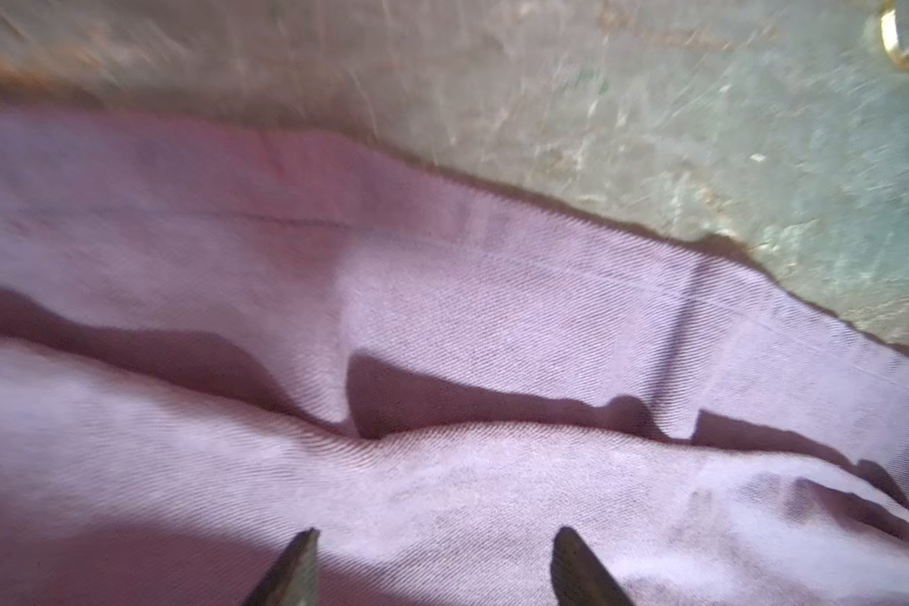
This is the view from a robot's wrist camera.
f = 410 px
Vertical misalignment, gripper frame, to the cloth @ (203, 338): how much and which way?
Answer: Roughly 1.2 inches up.
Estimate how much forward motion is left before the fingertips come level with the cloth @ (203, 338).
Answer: Close to 1.6 inches.
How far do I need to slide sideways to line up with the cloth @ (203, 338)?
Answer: Roughly 2.6 inches left.
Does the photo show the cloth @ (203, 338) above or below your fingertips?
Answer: The cloth @ (203, 338) appears above the fingertips in the photo.
